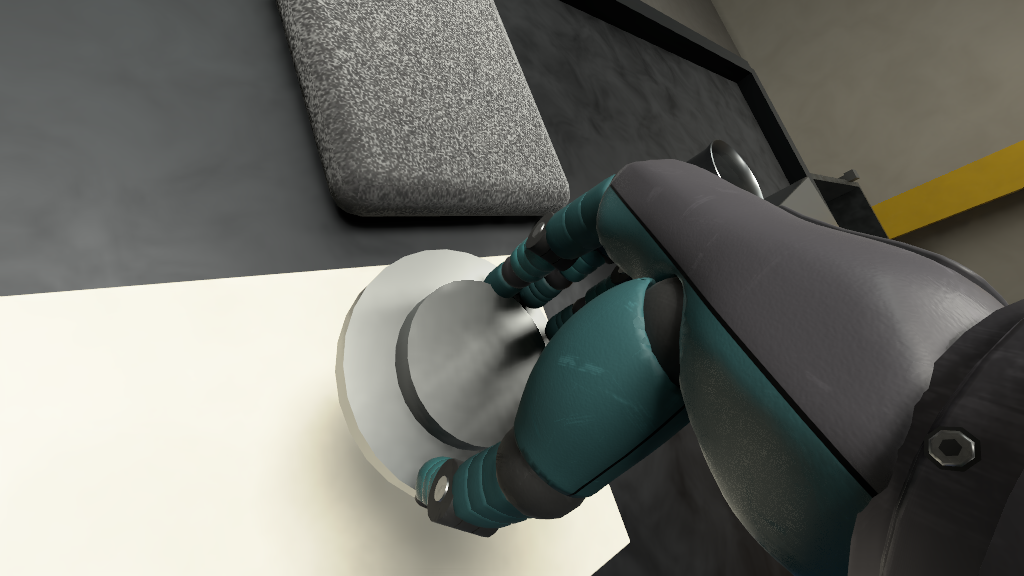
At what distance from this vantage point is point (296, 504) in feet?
0.748

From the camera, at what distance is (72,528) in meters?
0.180

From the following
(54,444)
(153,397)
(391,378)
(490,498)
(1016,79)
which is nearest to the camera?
(490,498)

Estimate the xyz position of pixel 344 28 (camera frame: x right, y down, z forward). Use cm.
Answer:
(-11.6, -17.9, 32.0)

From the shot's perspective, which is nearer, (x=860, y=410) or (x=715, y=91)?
(x=860, y=410)

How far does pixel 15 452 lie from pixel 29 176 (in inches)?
4.97

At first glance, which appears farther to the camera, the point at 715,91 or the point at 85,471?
the point at 715,91

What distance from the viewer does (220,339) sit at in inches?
9.27

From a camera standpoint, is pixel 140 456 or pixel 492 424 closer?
pixel 492 424

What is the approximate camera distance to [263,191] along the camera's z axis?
0.282 meters

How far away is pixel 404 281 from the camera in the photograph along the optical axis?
17.7 centimetres

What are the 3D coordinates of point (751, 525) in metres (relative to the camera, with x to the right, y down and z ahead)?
(0.033, 0.032, 0.063)

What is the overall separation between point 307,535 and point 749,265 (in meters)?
0.241

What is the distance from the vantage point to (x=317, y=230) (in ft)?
0.964

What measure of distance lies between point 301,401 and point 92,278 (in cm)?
11.0

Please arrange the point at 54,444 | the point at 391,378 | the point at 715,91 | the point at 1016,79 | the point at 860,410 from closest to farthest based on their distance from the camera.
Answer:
the point at 860,410, the point at 391,378, the point at 54,444, the point at 715,91, the point at 1016,79

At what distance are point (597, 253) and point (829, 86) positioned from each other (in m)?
5.540

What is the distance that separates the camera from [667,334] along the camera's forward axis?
7.9 cm

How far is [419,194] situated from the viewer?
31.2 cm

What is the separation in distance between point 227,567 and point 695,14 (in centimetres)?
543.9

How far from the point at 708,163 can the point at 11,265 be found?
501 millimetres

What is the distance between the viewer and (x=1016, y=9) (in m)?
3.524

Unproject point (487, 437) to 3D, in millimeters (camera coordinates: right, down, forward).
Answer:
(-9, 52, 162)
